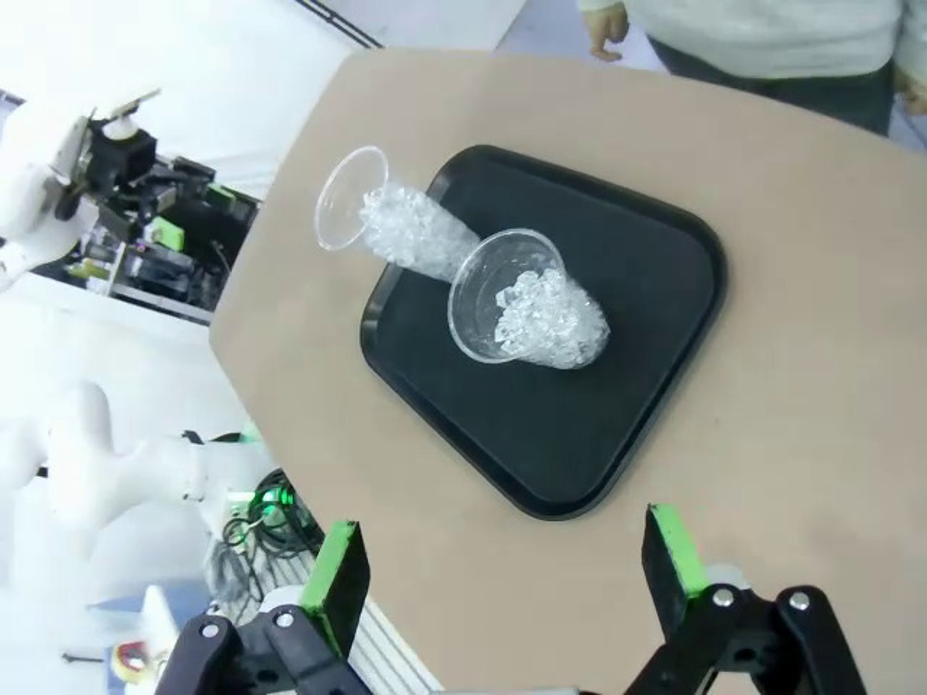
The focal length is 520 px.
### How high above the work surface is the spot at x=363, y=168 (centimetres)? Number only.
13.9

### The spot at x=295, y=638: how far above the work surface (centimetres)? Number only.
30.9

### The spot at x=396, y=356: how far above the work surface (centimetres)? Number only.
0.0

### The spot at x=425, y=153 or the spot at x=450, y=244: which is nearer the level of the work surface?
spot at x=425, y=153

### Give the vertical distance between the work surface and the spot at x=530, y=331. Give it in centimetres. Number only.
7.8

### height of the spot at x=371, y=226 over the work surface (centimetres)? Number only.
11.8

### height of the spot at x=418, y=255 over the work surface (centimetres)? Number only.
7.2

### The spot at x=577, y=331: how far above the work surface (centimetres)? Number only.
5.7

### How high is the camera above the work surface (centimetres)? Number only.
36.8

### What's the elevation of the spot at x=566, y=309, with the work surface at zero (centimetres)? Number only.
7.1

